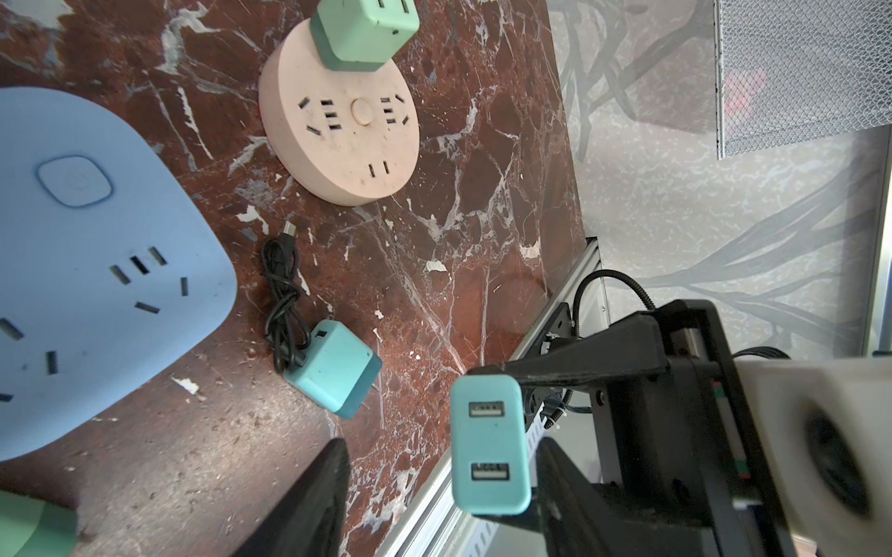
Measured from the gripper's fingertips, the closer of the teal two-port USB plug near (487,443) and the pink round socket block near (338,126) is the teal two-port USB plug.
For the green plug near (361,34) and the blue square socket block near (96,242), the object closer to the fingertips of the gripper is the blue square socket block.
